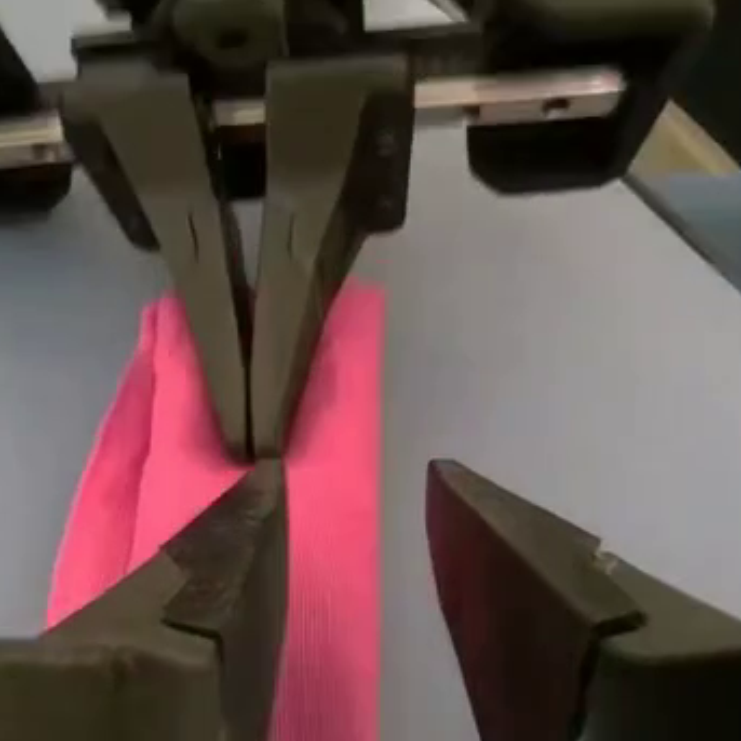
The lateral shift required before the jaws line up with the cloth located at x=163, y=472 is 3.4 cm left.
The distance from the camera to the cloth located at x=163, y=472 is 12.7 cm.
